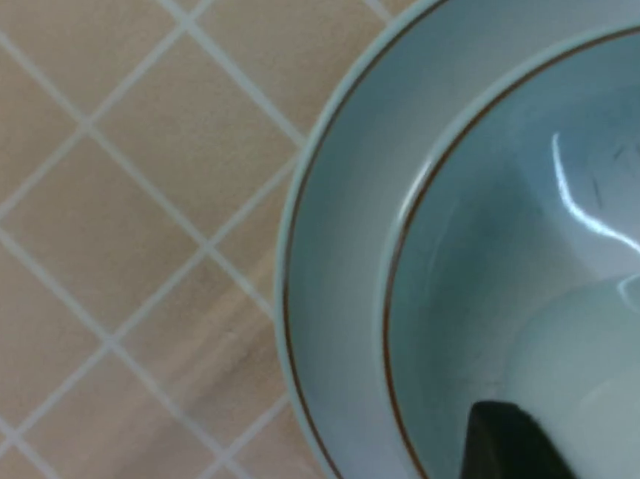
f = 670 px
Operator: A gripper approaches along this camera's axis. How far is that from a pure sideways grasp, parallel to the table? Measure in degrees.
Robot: 88
